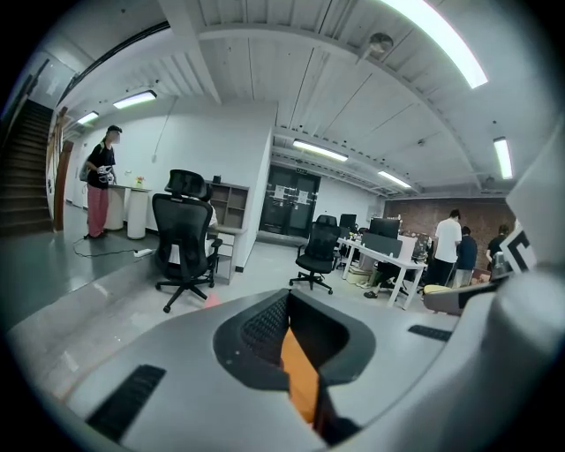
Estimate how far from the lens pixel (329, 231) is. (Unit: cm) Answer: 201.8
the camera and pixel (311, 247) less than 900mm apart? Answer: Nope
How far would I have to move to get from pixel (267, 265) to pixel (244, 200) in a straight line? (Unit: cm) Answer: 127.2
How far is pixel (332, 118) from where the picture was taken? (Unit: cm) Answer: 188.7
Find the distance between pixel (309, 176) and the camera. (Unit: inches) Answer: 173.7
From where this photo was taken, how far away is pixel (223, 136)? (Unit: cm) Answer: 169.6
